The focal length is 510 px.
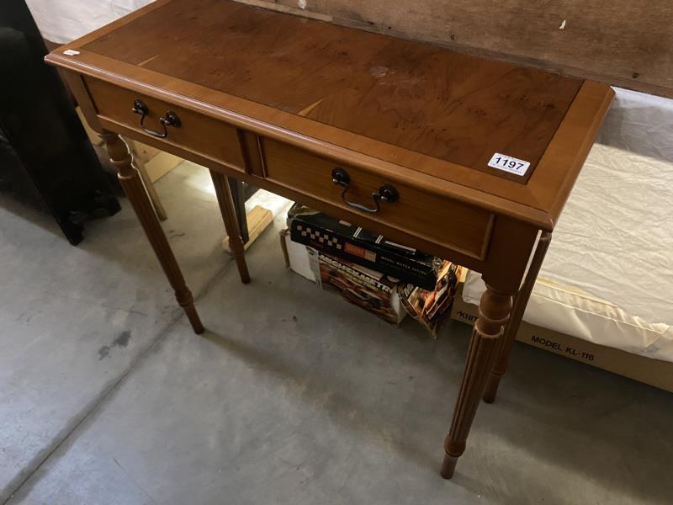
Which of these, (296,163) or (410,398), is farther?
(410,398)

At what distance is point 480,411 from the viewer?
4.39ft

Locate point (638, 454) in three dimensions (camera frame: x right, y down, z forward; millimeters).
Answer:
(733, 492, 1239)

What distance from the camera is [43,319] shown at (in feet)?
5.26

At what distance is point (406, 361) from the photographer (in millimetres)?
1441

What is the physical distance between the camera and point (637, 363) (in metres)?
1.27

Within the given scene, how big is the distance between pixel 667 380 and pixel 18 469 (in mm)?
1636

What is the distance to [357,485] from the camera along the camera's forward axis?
122cm

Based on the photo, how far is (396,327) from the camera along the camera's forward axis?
1519 millimetres

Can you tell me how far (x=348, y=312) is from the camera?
1.57 m

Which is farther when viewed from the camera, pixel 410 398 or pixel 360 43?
pixel 410 398

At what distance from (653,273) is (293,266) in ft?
3.31

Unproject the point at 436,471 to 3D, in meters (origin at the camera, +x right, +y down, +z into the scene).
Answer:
(0.24, 0.53, 1.24)

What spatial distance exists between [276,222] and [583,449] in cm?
118

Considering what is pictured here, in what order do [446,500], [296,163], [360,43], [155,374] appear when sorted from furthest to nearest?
[155,374], [446,500], [360,43], [296,163]

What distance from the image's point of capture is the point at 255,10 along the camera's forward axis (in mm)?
1130

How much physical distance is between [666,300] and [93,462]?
4.70 feet

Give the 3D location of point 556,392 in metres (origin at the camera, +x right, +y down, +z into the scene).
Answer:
(0.59, 0.37, 1.36)

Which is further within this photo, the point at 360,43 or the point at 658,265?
the point at 658,265

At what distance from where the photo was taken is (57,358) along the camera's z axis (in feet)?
4.93

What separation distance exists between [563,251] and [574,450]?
1.61ft

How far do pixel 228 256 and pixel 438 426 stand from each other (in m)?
0.88

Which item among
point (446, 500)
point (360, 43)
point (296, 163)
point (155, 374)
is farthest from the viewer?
point (155, 374)
